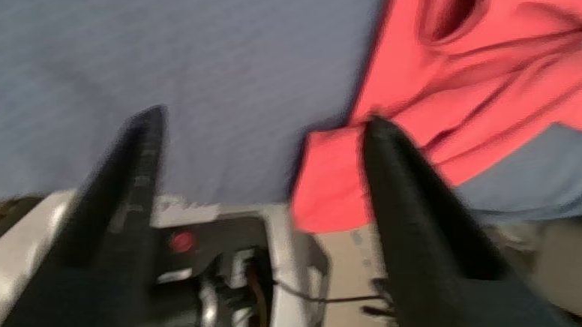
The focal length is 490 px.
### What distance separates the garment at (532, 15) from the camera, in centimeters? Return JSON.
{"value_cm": 32.8}

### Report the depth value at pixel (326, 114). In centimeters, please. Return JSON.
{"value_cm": 27.1}

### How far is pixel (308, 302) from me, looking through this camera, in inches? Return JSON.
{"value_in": 29.6}

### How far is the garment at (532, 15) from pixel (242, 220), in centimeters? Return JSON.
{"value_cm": 41.6}

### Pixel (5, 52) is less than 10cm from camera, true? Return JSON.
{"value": false}

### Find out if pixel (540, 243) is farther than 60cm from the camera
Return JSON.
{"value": true}

